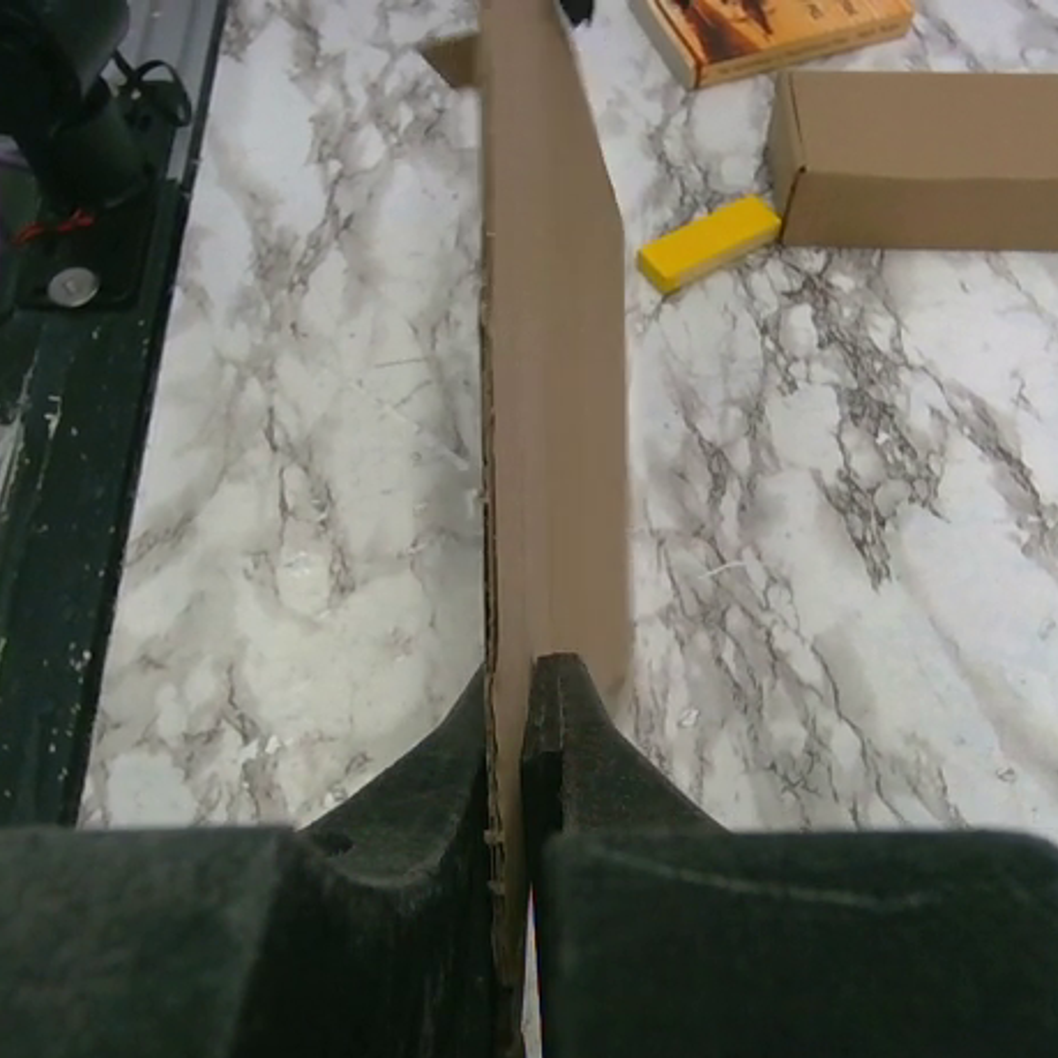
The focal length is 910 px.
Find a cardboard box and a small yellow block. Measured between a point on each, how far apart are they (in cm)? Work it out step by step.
Cardboard box: at (883, 160), depth ≈ 51.4 cm
Small yellow block: at (724, 236), depth ≈ 53.6 cm
Offset across the image ≈ 9.5 cm
Depth offset = 53.6 - 51.4 = 2.2 cm
Straight-line distance = sqrt(offset across the image^2 + depth offset^2) = sqrt(9.5^2 + 2.2^2) = 9.8 cm
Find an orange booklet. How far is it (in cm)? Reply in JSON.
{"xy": [711, 40], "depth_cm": 61.4}
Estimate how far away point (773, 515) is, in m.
0.467
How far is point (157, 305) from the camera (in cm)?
53.1
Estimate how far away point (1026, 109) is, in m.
0.534
